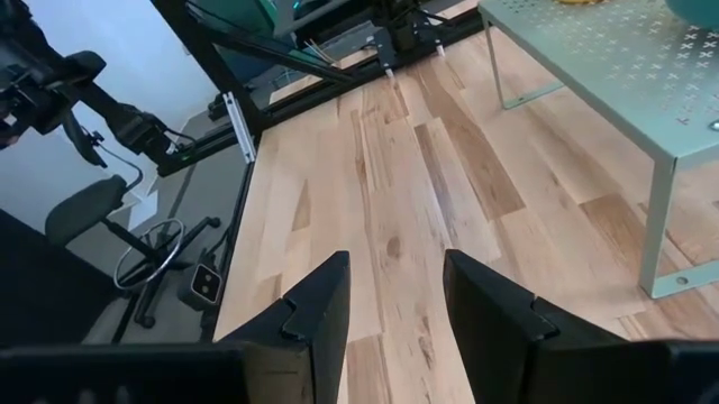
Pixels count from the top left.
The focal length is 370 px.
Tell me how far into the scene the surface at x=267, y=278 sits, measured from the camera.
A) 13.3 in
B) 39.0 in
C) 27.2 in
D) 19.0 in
D
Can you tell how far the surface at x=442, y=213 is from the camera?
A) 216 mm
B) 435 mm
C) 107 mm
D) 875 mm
B
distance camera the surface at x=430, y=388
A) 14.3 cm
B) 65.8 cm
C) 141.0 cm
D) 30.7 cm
D
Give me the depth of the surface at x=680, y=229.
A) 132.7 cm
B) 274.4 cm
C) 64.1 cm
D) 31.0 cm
D
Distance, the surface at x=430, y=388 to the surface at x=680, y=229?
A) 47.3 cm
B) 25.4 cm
B
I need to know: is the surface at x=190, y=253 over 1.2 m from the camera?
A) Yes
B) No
A
